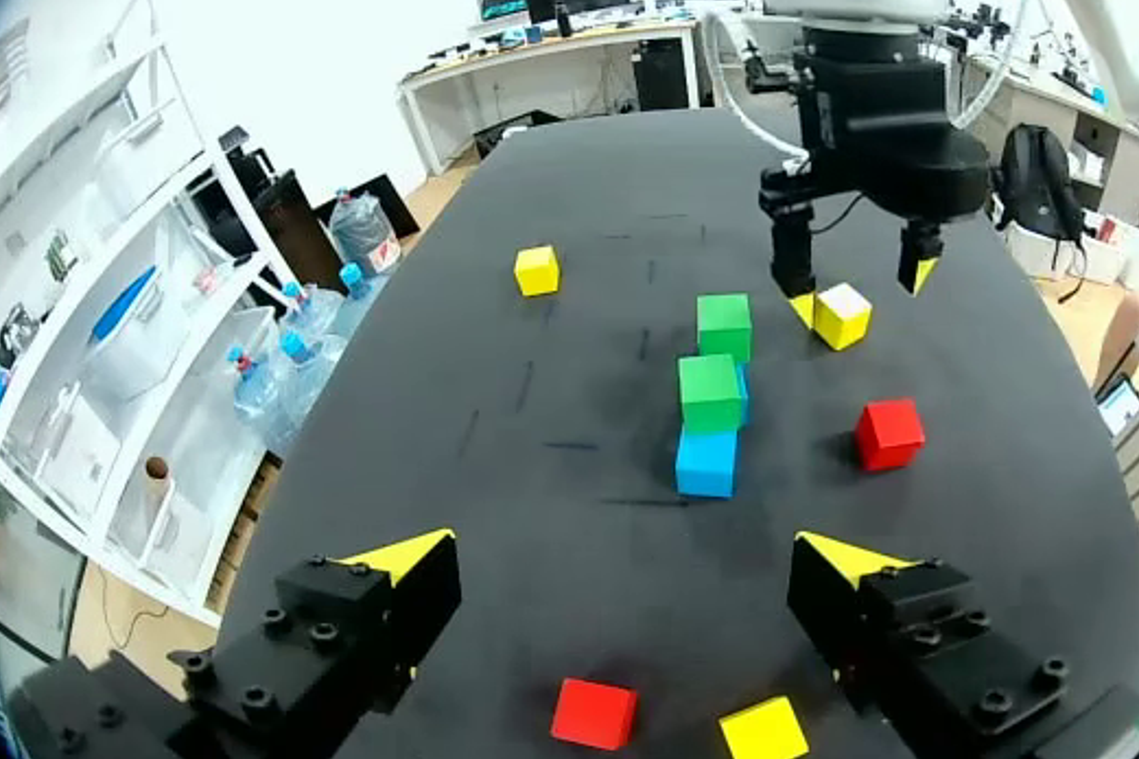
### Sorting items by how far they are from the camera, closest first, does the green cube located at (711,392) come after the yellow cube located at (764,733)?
Yes

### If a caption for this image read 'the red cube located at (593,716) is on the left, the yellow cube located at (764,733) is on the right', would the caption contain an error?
No

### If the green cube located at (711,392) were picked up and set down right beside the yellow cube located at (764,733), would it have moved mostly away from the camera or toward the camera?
Toward the camera

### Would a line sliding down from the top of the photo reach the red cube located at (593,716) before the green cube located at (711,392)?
No

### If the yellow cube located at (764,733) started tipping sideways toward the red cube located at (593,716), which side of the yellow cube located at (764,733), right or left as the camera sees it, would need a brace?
Left

